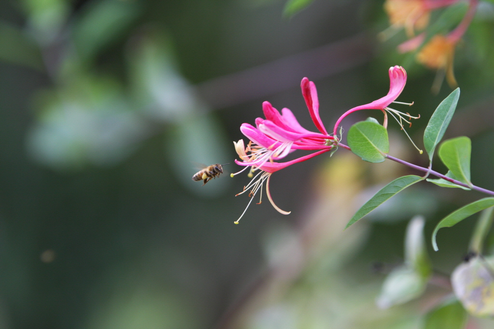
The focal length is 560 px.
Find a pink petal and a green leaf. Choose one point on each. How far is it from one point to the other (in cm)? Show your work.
Pink petal: at (283, 164), depth: about 24.0 cm
Green leaf: at (384, 196), depth: about 22.2 cm
Gap in the image plane: about 4.0 cm
Depth gap = 24.0 - 22.2 = 1.8 cm
Straight-line distance = sqrt(gap in the image plane^2 + depth gap^2) = sqrt(4.0^2 + 1.8^2) = 4.4 cm
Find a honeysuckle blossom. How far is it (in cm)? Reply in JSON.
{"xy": [280, 143], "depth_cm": 23.5}
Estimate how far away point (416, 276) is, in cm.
33.9
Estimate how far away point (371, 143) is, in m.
0.217
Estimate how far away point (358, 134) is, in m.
0.212
